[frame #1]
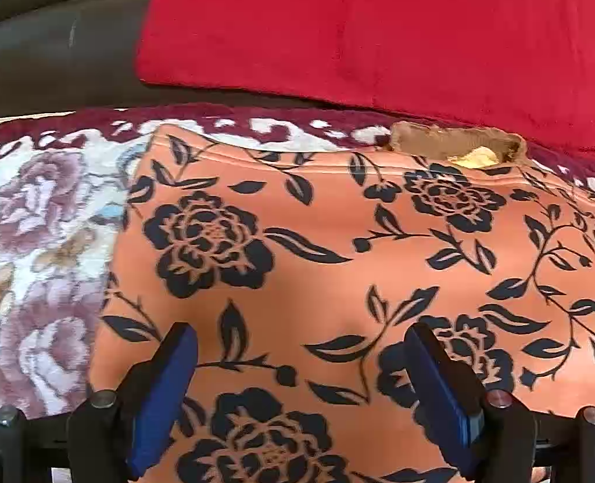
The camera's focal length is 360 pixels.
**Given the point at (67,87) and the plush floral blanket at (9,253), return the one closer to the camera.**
The plush floral blanket at (9,253).

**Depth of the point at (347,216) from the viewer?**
~23.0 centimeters.

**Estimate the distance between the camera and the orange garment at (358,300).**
~19.2 centimeters.

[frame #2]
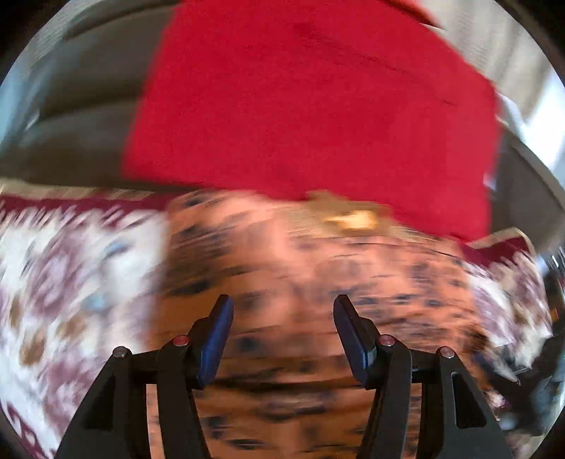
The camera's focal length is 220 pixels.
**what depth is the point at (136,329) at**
~16.1 centimeters.

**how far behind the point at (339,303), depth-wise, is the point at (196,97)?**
~13.4 centimeters.

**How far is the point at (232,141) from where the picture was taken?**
~28.5 centimeters.

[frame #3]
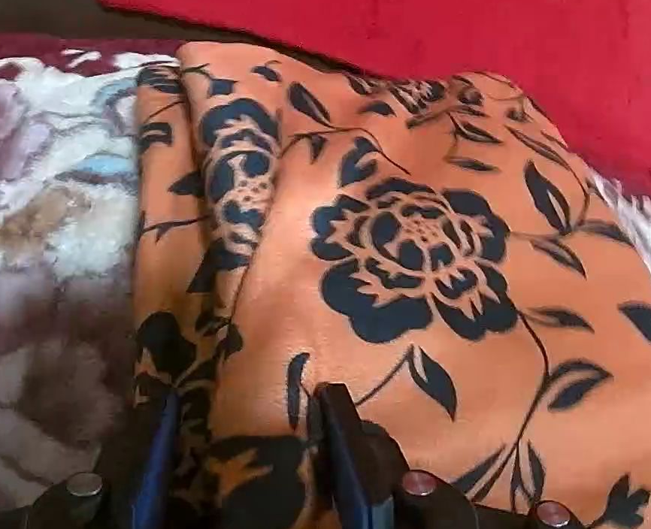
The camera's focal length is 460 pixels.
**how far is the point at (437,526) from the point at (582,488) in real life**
~7.4 centimeters.

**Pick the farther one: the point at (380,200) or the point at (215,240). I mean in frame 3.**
The point at (380,200).

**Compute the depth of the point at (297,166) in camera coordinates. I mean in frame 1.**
~25.5 centimeters.

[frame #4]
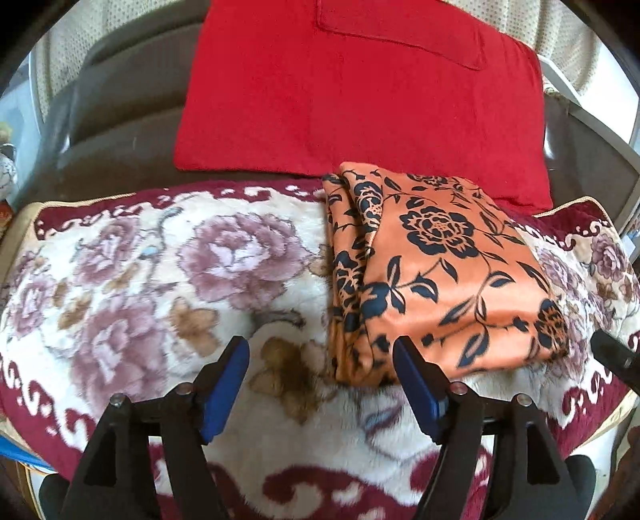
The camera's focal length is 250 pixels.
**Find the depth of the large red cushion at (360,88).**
~35.0 centimeters.

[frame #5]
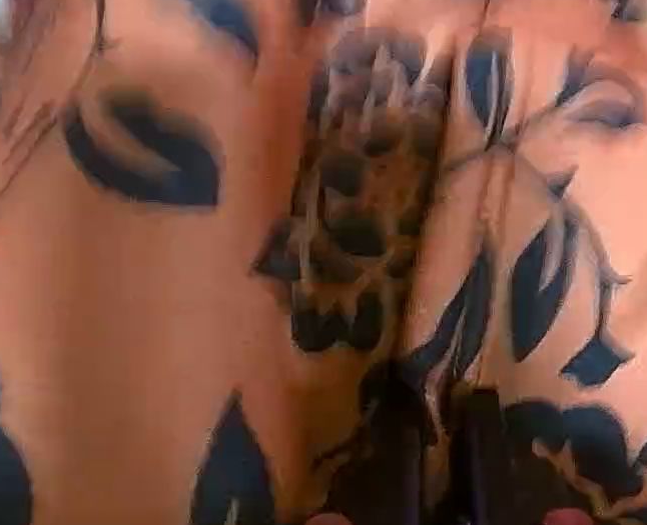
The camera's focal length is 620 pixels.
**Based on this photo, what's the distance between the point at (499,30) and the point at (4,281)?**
~10.8 centimeters.

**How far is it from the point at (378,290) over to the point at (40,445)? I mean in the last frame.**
~6.8 centimeters.

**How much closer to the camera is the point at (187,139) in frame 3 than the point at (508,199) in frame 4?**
28.0 centimeters.

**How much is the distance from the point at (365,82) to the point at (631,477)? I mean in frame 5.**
~9.6 centimeters.

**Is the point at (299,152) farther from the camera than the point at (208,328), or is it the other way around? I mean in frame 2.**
The point at (299,152).

